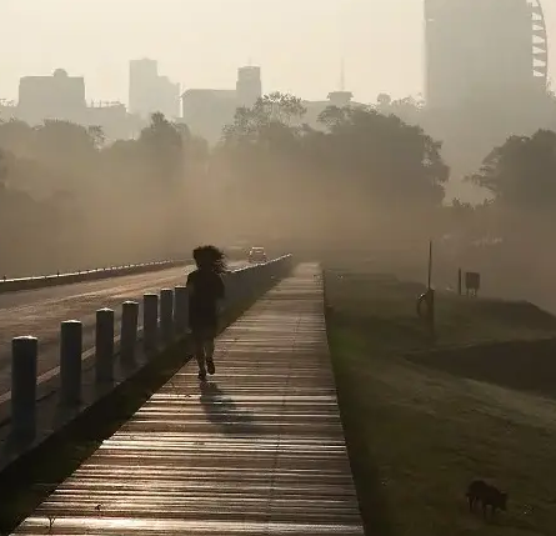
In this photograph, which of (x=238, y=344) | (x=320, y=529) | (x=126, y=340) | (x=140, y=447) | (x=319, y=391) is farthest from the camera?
(x=238, y=344)

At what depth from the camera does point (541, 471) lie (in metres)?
18.9

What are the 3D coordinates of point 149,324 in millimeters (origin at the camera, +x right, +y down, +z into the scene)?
(-2307, 1007, 23639)

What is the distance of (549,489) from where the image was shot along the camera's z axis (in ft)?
57.1

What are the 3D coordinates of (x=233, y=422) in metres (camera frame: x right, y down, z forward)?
(-0.49, 1.68, 14.37)

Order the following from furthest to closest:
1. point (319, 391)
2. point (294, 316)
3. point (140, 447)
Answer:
point (294, 316) > point (319, 391) > point (140, 447)

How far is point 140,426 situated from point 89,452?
2.89 feet

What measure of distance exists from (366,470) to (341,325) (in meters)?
23.2

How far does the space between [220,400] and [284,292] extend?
31471mm

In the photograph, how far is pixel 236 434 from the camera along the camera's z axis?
13592 mm

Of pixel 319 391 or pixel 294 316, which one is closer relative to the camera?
pixel 319 391

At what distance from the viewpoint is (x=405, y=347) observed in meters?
36.6

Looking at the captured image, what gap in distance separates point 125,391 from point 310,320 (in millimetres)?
13956

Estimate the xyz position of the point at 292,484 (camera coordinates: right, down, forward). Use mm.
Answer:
(125, 1804, 11056)

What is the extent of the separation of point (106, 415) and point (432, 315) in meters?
27.0

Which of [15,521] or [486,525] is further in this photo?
[486,525]

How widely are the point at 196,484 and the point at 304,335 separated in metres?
15.6

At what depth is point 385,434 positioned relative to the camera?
711 inches

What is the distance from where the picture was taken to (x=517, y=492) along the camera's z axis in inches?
648

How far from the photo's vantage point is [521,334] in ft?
161

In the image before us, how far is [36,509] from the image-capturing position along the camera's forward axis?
9.92 metres

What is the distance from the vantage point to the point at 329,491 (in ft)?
35.4

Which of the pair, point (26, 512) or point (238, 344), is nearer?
point (26, 512)
